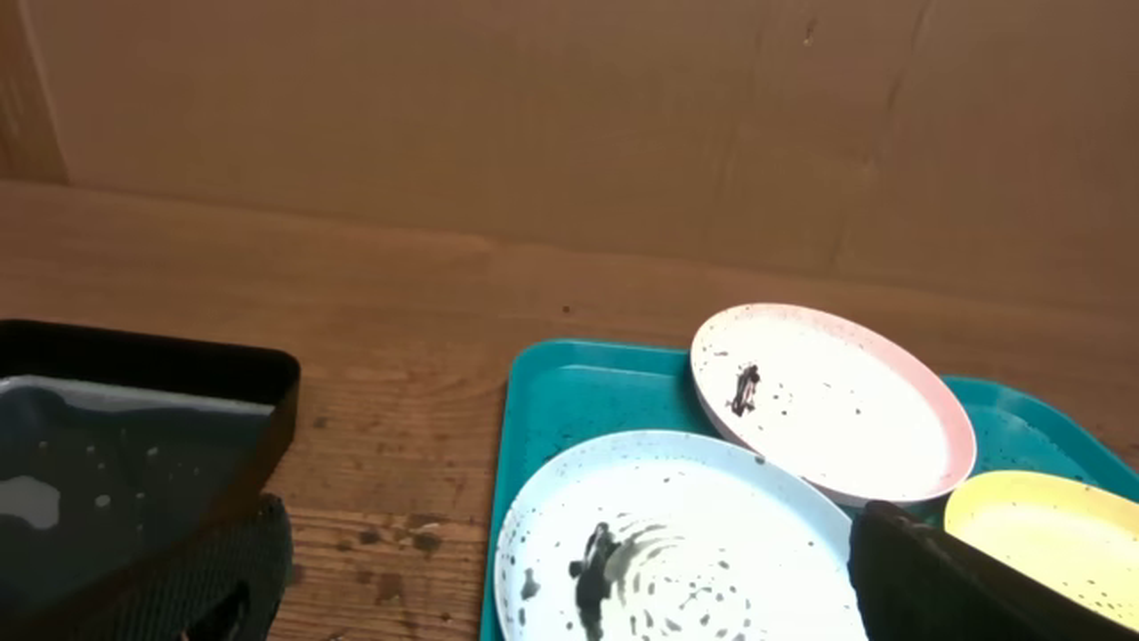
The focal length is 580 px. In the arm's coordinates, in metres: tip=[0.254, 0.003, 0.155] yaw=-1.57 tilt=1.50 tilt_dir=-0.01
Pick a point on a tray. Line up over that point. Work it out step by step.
Tray: pixel (556, 387)
Spot straight below the gripper: below the image
Offset right in the image ≈ 0.013 m
Offset up in the image ≈ 0.255 m
Image right, in the arm's axes = (cos(yaw), sin(yaw)) = (cos(-1.57), sin(-1.57)) = (0.001, -1.000)
Image up, in the arm's axes = (-sin(yaw), cos(yaw)) = (1.000, 0.001)
Move = offset right · image right + offset up · image up = 0.013 · (0.001, -1.000) + 0.255 · (1.000, 0.001) = (0.255, -0.013) m
Goal = tip + move = (0.254, 0.003) + (0.255, -0.013) = (0.509, -0.010) m
Distance to move = √(0.255² + (-0.013)²) = 0.255 m
Lined up before moving (within 0.02 m)? 0.255 ≥ 0.02, so no
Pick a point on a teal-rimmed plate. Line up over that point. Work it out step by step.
Teal-rimmed plate: pixel (677, 533)
Spot straight below the gripper: below the image
Offset right in the image ≈ 0.080 m
Offset up in the image ≈ 0.139 m
Image right, in the arm's axes = (cos(yaw), sin(yaw)) = (cos(-1.57), sin(-1.57)) = (0.001, -1.000)
Image up, in the arm's axes = (-sin(yaw), cos(yaw)) = (1.000, 0.001)
Move = offset right · image right + offset up · image up = 0.080 · (0.001, -1.000) + 0.139 · (1.000, 0.001) = (0.139, -0.080) m
Goal = tip + move = (0.254, 0.003) + (0.139, -0.080) = (0.393, -0.077) m
Distance to move = √(0.139² + (-0.080)²) = 0.160 m
Lined up before moving (within 0.02 m)? 0.160 ≥ 0.02, so no
